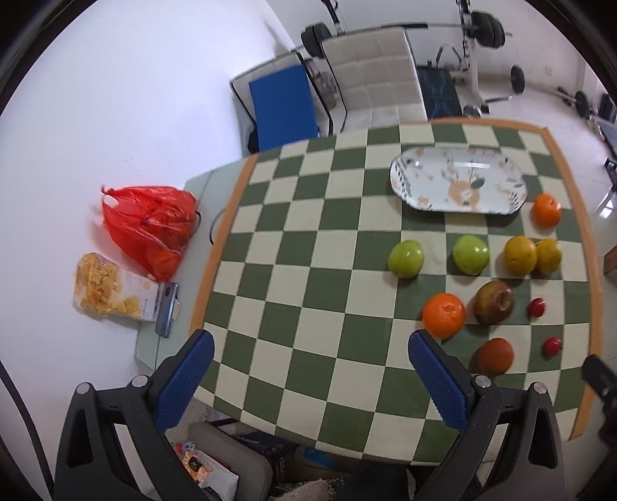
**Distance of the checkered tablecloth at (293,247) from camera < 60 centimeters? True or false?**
true

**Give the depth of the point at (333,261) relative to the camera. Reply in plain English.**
Roughly 42.2 centimeters from the viewpoint.

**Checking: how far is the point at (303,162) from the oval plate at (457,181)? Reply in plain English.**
About 36.5 centimeters.

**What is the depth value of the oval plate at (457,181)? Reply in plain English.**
The oval plate at (457,181) sits about 36.6 centimeters away.

